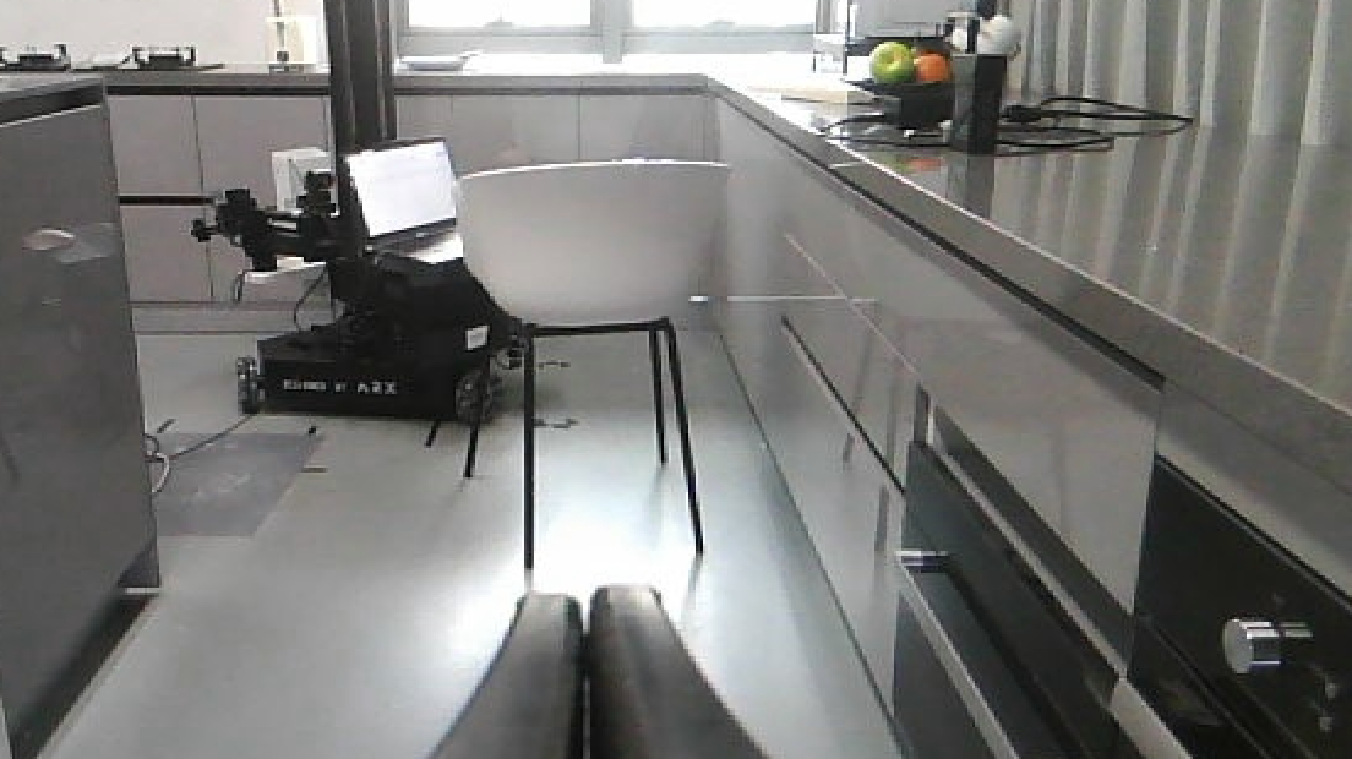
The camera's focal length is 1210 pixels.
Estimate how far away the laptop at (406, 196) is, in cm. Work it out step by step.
Real size ≈ 31.6 cm
Edge pixels: (393, 143), (422, 260)
Size in pixels = √((422 - 393)² + (260 - 143)²) = 121 px
Depth = focal length × real size / size in pixels = 1210 × 31.6 / 121 = 316.0 cm
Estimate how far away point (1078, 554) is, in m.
0.99
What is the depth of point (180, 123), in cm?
393.5
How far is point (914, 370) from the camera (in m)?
1.46
